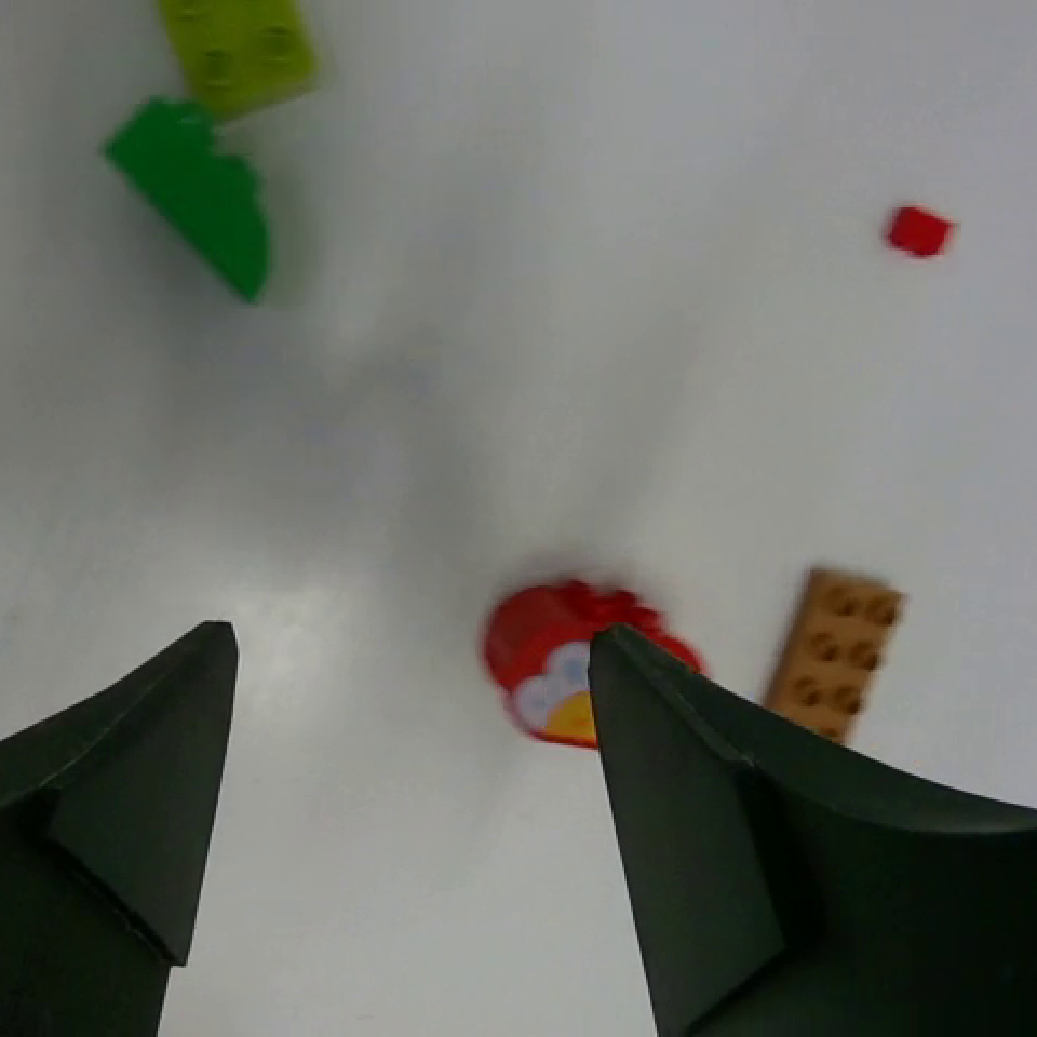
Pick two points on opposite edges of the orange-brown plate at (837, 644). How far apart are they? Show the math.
True span ~ 3.2 cm
Opposite edges: (788, 633), (876, 669)
Span in pixels = sqrt((876 - 788)**2 + (669 - 633)**2) = 95 px
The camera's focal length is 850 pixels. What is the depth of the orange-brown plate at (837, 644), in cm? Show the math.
Depth = focal length * true span / span in pixels = 850 * 3.2 / 95 = 28.6 cm
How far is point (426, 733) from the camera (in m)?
0.270
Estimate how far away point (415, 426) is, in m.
0.247
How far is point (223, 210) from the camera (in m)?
0.205
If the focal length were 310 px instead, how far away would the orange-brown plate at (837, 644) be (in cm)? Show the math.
Depth = focal length * true span / span in pixels = 310 * 3.2 / 95 = 10.4 cm
